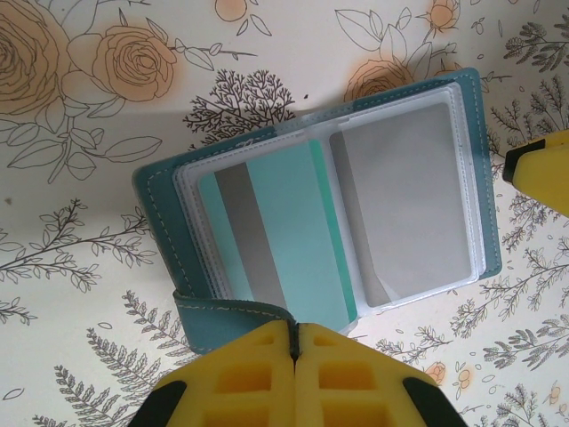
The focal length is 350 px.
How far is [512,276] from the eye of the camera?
0.216 m

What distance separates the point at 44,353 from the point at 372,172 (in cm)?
14.8

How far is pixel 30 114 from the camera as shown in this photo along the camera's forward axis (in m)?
0.116

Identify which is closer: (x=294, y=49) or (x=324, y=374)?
(x=324, y=374)

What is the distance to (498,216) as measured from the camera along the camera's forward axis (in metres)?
0.203

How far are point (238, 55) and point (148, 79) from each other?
0.036 meters

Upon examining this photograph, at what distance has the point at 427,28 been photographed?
6.49 inches

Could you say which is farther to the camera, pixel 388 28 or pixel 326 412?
pixel 388 28

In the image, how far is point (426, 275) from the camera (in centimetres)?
16.4

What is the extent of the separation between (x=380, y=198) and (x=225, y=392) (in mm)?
107

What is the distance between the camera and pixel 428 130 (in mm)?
148

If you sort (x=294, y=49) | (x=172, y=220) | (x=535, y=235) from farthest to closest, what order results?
1. (x=535, y=235)
2. (x=294, y=49)
3. (x=172, y=220)

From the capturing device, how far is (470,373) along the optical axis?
217 millimetres

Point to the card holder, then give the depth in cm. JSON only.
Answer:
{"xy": [158, 222], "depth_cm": 12.4}

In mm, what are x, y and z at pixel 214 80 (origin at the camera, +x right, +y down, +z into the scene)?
(-29, -52, 135)

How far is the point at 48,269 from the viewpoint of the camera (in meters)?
0.126

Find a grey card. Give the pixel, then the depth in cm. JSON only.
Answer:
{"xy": [404, 205], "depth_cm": 15.3}

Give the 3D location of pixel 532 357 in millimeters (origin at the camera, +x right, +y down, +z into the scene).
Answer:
(170, 99, 237)

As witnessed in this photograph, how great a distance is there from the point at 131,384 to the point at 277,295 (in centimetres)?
7.3
